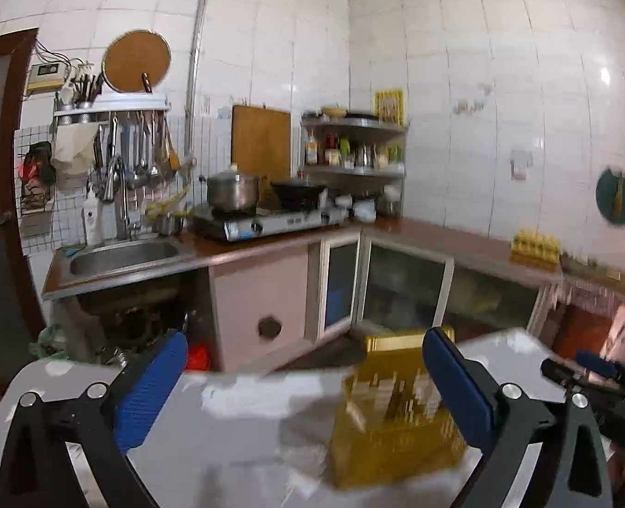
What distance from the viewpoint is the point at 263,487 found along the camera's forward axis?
23.3cm

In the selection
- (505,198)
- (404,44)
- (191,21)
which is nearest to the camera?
(191,21)

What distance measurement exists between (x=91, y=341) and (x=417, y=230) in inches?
75.29

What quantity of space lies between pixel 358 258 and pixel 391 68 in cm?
146.4

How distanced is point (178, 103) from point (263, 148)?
0.59 metres

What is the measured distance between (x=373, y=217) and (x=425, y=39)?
4.574 ft

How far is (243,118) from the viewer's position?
1491 mm

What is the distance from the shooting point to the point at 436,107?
63.93 inches

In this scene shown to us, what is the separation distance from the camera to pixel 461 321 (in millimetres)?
1280

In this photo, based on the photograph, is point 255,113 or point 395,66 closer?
point 255,113

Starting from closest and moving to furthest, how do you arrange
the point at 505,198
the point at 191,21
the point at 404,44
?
the point at 191,21 < the point at 505,198 < the point at 404,44

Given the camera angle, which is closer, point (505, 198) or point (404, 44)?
point (505, 198)

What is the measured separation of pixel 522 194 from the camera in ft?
4.44

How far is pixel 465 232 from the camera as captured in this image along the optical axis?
1652 millimetres

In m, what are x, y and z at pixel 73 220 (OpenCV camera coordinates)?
(-1.118, -0.154, 0.985)

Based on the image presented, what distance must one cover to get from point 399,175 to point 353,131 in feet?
1.47

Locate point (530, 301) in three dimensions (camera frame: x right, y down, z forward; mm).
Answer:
(971, 213, 990)

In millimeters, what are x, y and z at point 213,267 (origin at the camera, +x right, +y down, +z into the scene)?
(-365, 52, 1018)

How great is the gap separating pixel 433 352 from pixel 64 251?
54.69 inches

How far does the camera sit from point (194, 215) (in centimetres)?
128.0

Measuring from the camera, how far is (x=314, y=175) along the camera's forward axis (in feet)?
6.48

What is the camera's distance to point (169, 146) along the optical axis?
120.9cm

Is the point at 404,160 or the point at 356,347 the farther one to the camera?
the point at 404,160
